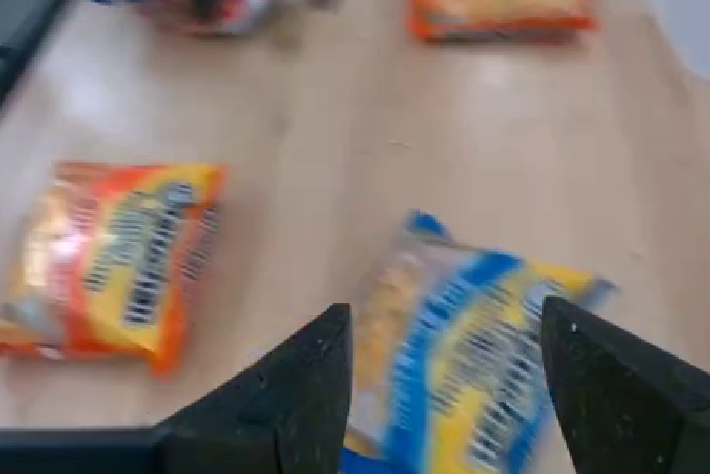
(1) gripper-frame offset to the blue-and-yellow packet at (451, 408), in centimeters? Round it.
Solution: right by 1 cm / down by 8 cm / forward by 8 cm
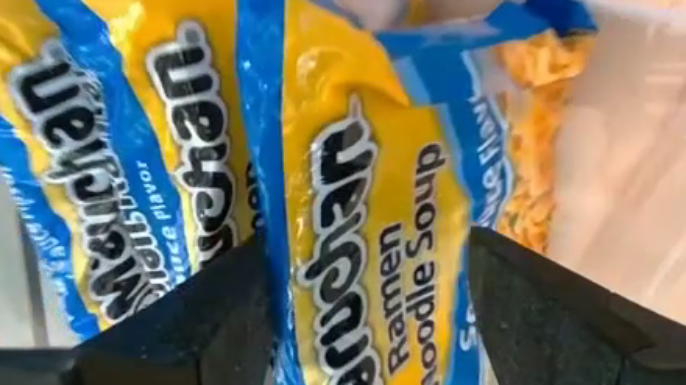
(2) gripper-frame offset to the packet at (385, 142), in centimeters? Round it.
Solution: right by 0 cm / up by 3 cm / back by 1 cm
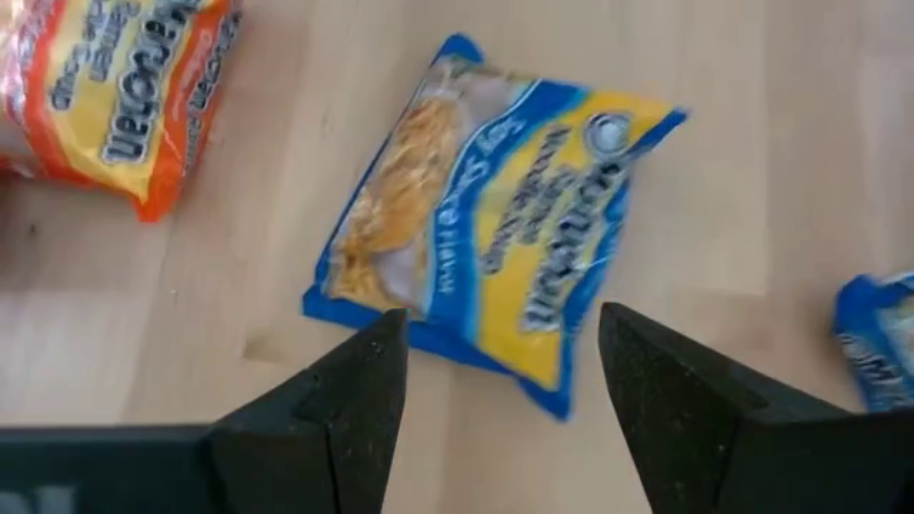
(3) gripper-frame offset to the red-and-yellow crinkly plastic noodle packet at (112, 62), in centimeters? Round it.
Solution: left by 15 cm / up by 6 cm / forward by 11 cm
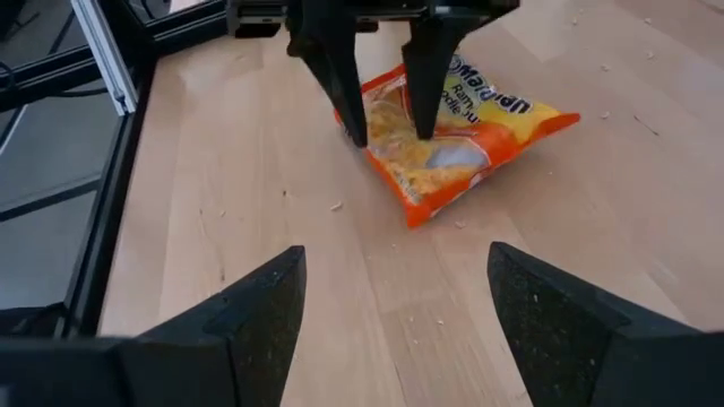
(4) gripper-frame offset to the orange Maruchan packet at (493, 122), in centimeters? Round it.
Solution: right by 7 cm / up by 2 cm / forward by 15 cm
